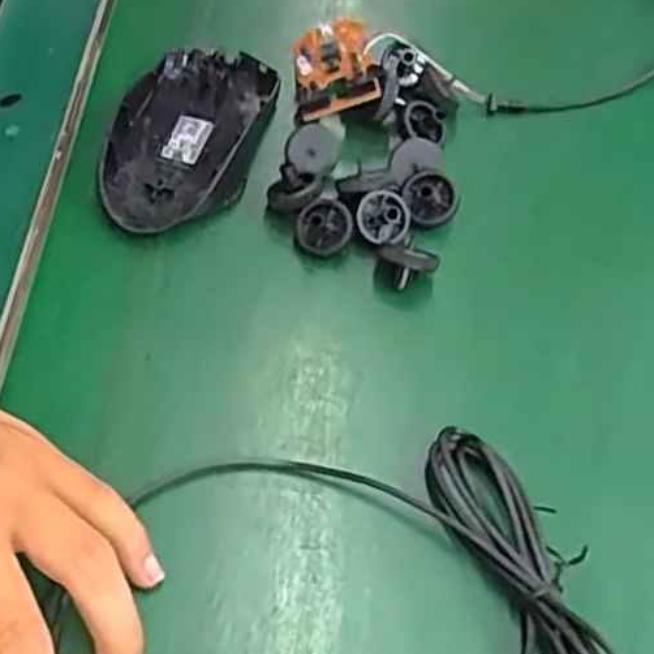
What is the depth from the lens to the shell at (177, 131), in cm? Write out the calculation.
Edge pixels: (216, 49), (142, 236)
Actual size parallel to the image plane ≈ 9.2 cm
Apparent size = √((216 − 142)² + (236 − 49)²) = 201 px
Focal length ≈ 850 px
Depth = focal length × actual size / apparent size = 850 × 9.2 / 201 = 38.9 cm
